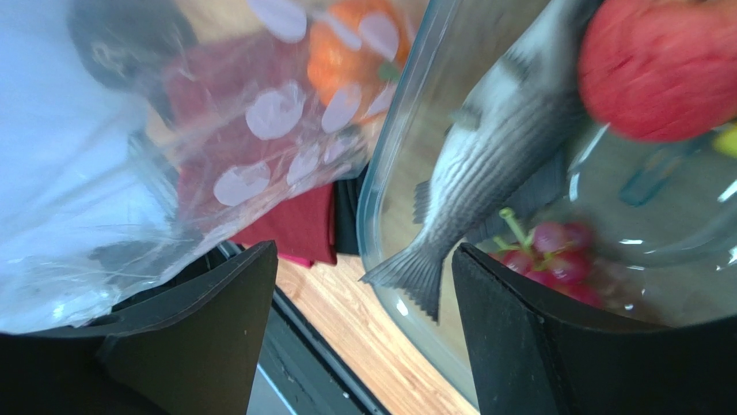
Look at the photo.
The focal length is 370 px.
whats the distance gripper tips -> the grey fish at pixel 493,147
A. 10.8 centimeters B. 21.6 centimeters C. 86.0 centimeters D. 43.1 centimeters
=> A
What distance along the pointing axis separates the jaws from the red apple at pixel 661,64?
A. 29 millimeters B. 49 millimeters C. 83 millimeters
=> B
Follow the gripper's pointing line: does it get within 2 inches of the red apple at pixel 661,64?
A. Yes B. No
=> B
